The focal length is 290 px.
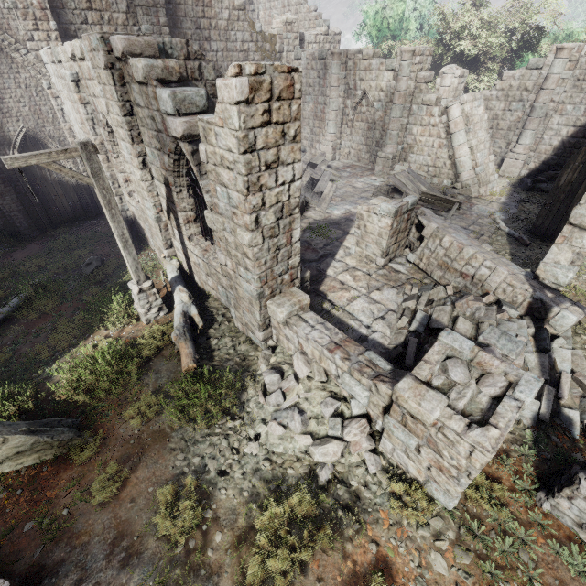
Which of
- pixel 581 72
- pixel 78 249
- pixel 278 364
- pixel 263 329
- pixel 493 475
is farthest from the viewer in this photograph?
pixel 581 72

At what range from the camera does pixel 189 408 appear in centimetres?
558

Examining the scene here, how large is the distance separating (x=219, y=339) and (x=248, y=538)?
4429 mm

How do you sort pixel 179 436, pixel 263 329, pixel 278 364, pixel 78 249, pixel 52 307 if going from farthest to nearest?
pixel 78 249
pixel 52 307
pixel 263 329
pixel 278 364
pixel 179 436

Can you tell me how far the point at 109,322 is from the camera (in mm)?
8430

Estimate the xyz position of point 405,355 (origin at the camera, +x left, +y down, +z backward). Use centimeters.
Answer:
(-260, 145, -679)

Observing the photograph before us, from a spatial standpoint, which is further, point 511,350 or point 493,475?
point 511,350

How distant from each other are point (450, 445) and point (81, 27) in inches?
816

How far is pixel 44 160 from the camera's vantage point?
5695 millimetres

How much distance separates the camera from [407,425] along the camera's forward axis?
4434 millimetres

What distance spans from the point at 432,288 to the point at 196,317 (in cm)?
682

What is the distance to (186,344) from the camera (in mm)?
7129

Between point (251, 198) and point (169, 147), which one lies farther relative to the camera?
point (169, 147)

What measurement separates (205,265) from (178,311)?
1628 mm

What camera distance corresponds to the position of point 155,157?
8094 mm

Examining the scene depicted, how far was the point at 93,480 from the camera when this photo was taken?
521cm

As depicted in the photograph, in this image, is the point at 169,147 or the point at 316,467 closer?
the point at 316,467

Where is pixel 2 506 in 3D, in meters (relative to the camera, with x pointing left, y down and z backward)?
(4.90, 3.60, -4.93)

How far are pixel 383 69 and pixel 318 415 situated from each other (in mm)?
18537

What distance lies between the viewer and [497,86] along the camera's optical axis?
16.7 meters

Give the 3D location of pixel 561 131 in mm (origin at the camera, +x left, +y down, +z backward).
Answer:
(-14267, -8579, -15555)

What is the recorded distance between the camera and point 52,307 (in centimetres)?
954

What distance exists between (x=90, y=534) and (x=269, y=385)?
3.59m
